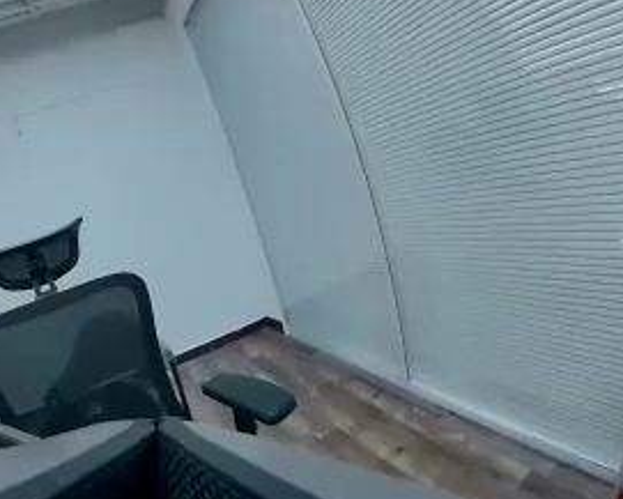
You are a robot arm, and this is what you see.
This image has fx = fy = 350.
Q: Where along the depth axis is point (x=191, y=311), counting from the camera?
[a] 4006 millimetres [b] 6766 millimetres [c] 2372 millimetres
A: [c]
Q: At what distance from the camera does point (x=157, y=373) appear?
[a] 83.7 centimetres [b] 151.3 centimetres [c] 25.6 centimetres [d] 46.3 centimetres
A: [a]
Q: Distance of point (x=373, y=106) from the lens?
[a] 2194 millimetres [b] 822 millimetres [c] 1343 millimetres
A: [c]
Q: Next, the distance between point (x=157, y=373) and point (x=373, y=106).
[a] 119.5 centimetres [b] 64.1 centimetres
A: [a]
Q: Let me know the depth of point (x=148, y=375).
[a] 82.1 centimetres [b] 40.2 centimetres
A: [a]
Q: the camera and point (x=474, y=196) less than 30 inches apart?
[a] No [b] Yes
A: [a]
